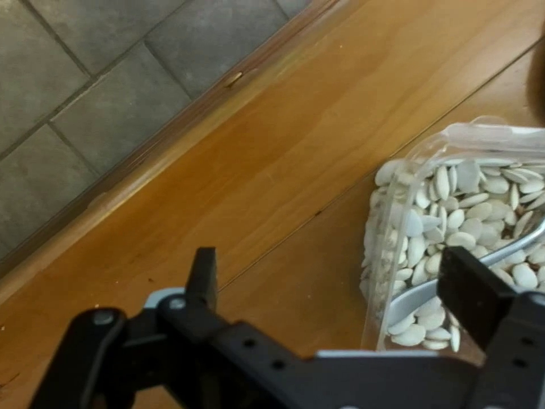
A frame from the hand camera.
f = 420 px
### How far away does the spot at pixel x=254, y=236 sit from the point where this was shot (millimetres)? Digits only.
260

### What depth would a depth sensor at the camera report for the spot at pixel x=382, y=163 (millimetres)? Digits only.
261

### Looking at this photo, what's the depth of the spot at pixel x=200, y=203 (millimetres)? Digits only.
246

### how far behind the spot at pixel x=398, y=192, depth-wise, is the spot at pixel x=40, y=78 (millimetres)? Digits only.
721

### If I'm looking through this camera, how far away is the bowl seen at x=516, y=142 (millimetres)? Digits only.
260

